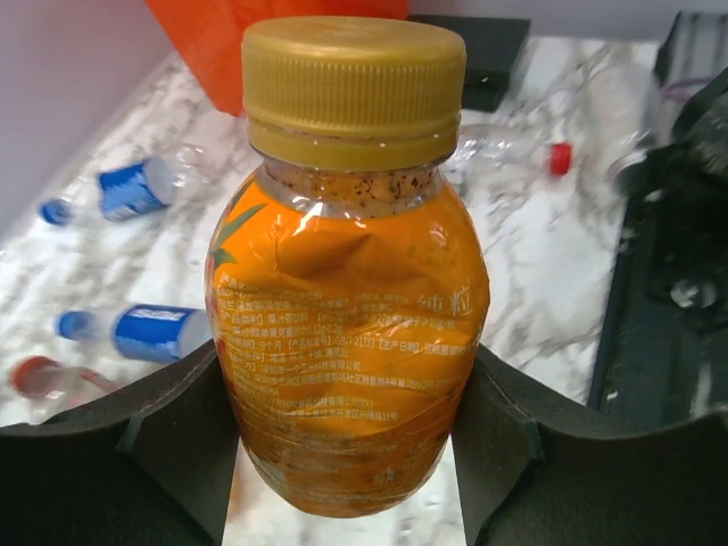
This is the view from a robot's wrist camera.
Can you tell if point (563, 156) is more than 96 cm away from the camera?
no
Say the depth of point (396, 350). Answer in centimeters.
That's 8.7 cm.
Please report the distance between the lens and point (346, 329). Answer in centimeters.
It's about 8.7 cm away.
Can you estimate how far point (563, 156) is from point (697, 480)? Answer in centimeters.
Close to 45.2 cm.
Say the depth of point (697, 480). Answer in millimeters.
Its depth is about 39 mm.
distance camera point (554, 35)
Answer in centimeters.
Somewhere near 61.6 cm.
